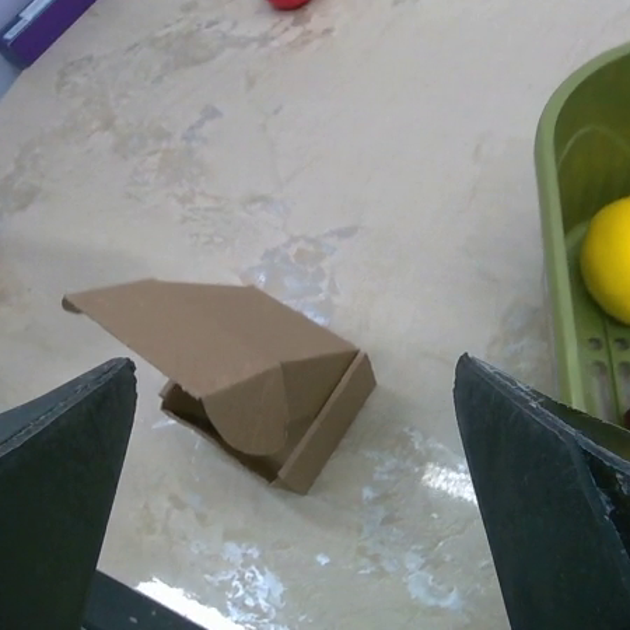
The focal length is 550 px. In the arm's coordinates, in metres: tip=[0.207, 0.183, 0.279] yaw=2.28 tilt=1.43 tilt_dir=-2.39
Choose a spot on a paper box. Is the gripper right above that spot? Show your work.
Paper box: pixel (268, 384)
Spot straight below the gripper: (404, 528)
Offset right in the picture: about -0.046 m
Offset up in the picture: about 0.046 m
Picture right, in the arm's axes = (cos(yaw), sin(yaw)) = (cos(2.28), sin(2.28)) = (-0.651, 0.759)
Picture up, in the arm's axes = (-sin(yaw), cos(yaw)) = (-0.759, -0.651)
Move = offset right * picture right + offset up * picture up = -0.046 * (-0.651, 0.759) + 0.046 * (-0.759, -0.651) = (-0.005, -0.065) m
New position = tip + move = (0.207, 0.183) + (-0.005, -0.065) = (0.202, 0.118) m
Length of the move = sqrt((-0.005)^2 + (-0.065)^2) = 0.065 m
Lined up (within 0.02 m)? 0.065 >= 0.02, so no
